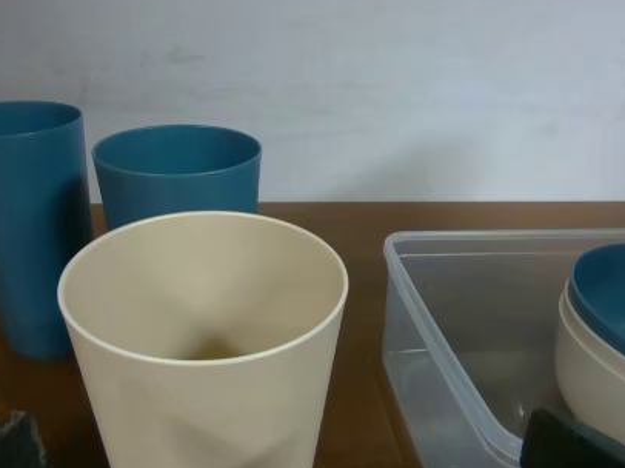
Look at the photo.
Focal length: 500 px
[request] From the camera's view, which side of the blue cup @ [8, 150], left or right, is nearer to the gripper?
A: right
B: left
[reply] A: right
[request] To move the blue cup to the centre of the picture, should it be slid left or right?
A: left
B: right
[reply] B: right
